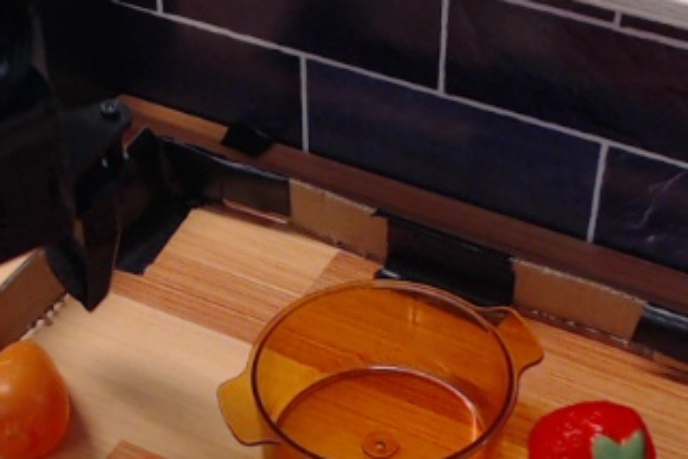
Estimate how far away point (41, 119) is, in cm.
32.9
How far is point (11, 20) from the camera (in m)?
0.342
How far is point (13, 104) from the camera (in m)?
0.327
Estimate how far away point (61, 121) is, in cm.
33.4
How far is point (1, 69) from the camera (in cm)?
33.2
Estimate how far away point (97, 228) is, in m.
0.400
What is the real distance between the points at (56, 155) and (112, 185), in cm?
5.4
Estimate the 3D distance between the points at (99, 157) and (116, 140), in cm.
1.0
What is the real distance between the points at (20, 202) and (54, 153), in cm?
1.6
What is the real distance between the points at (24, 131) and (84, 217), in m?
0.066
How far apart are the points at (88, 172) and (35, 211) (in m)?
0.049
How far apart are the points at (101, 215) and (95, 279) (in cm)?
2.7
